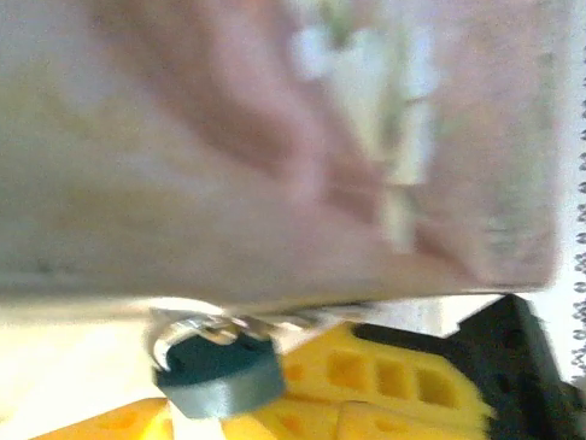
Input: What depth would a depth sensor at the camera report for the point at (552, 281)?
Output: 60.7 cm
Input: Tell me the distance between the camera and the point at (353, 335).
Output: 13.2 cm
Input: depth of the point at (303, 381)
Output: 11.8 cm
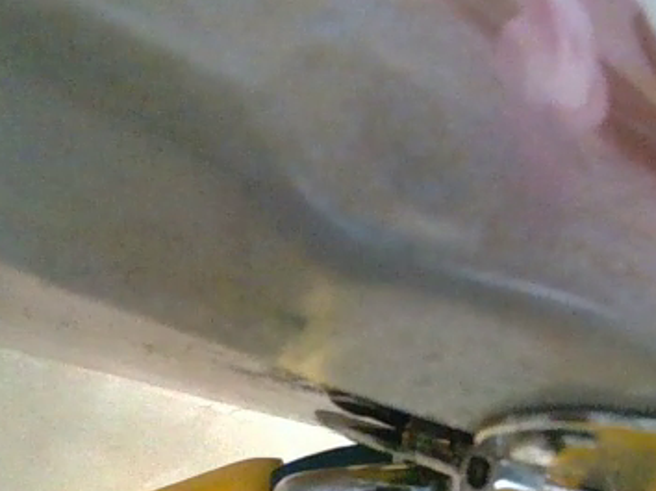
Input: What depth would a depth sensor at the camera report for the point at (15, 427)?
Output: 9.8 cm
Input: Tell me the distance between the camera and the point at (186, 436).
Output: 10.8 cm
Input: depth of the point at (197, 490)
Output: 8.4 cm
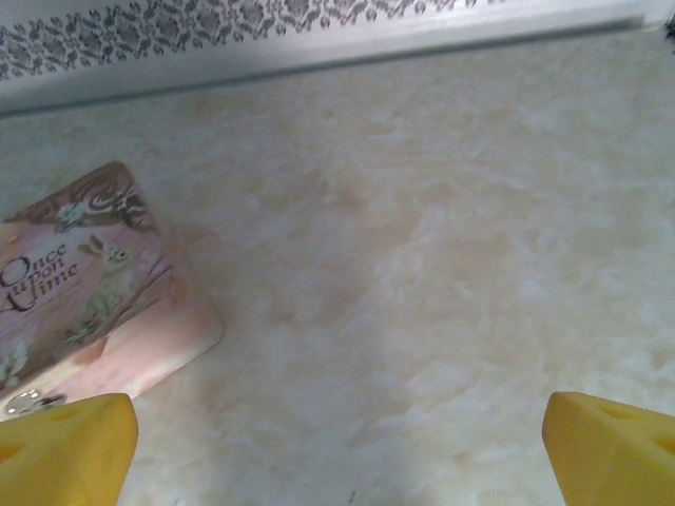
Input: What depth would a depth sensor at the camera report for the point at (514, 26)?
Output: 51.0 cm
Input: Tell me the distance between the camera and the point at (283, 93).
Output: 52.9 cm
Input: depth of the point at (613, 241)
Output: 32.9 cm
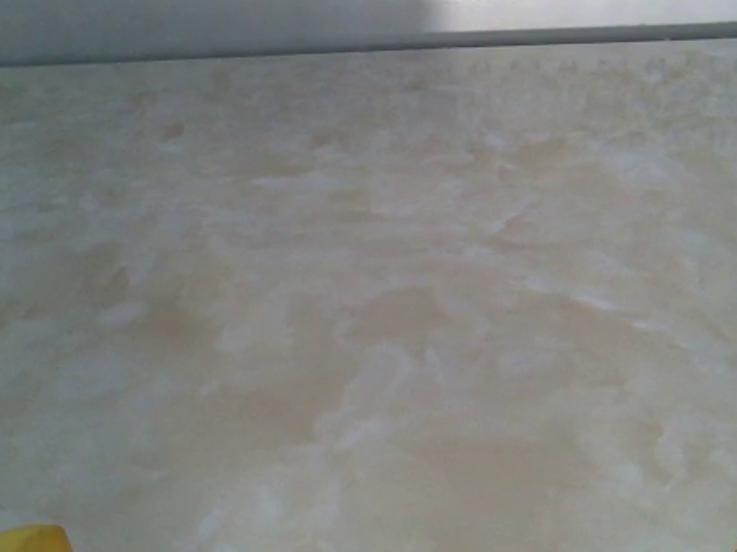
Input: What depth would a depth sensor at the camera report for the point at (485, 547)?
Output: 17.6 cm
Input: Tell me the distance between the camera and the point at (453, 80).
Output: 37.2 cm
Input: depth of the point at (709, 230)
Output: 26.5 cm
